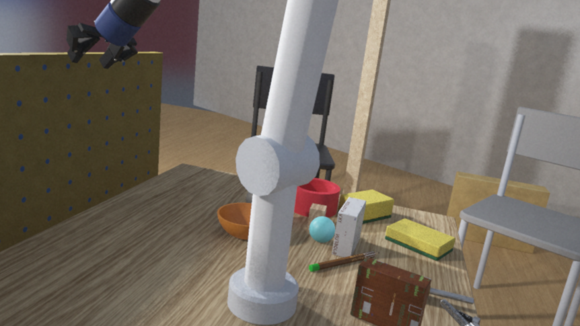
Question: I'm wondering how far the box at pixel (348,227) is from the sponge at pixel (374,204). Answer in cm.
Answer: It comes to 17.3 centimetres.

Question: The spot at pixel (244,217) to the pencil at pixel (342,261), how far, in cm?
Answer: The distance is about 19.2 centimetres.

Question: Find the depth of the sponge at pixel (374,204). Answer in cm.
Answer: 85.0 centimetres, roughly.

Question: Work out how far the ball at pixel (321,229) is from the camera's viewpoint. Answer in cm.
Answer: Approximately 72.7 centimetres.

Question: If you measured from the camera, would the spot at pixel (275,244) or the pencil at pixel (342,261) be closer?
Answer: The spot at pixel (275,244), by the look of it.

Question: Quick one: depth of the box at pixel (348,227), in cm?
Answer: About 69.3 centimetres.

Question: Is the spot at pixel (545,189) less than 140 centimetres from the camera? Reply YES or NO.
Answer: NO.

